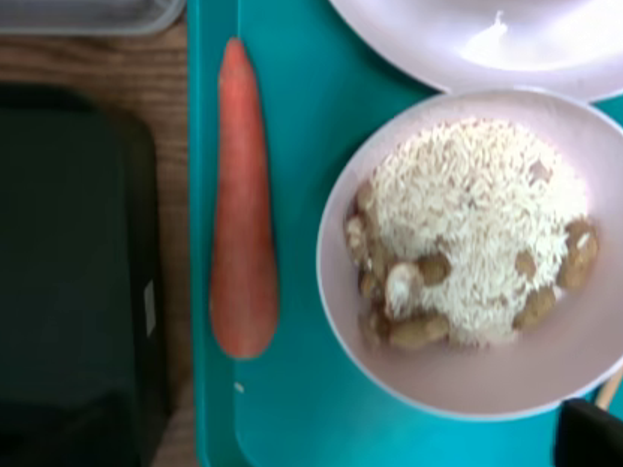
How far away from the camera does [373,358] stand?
19.2 centimetres

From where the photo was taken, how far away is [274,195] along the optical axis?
8.48 inches

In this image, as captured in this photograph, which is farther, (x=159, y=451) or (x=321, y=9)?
(x=159, y=451)

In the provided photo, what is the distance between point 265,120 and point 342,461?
170 mm

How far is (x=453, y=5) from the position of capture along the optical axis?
0.182m

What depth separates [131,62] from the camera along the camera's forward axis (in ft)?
0.704

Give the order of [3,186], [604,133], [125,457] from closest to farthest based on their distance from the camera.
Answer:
[125,457]
[604,133]
[3,186]

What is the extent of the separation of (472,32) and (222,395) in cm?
19.4

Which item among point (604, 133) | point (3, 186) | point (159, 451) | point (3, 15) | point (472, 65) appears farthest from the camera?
point (159, 451)

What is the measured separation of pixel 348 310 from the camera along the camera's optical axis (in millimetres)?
191

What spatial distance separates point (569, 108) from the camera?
15.7 cm

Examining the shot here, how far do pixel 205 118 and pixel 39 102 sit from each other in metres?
0.081

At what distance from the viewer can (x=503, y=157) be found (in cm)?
18.2

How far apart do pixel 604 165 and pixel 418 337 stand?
9.4 centimetres

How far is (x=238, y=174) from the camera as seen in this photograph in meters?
0.196

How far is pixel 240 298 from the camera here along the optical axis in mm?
201

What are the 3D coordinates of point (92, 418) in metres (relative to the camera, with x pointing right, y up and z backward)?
(-0.036, -0.031, -0.082)

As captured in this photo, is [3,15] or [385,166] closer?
[385,166]

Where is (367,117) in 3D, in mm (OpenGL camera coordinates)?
(24, 48, -202)

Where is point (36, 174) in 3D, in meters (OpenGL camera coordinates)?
(-0.125, 0.027, -0.231)

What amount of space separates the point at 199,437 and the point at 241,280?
8.8 centimetres

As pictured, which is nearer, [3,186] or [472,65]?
[472,65]

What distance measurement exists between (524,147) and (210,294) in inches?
5.50
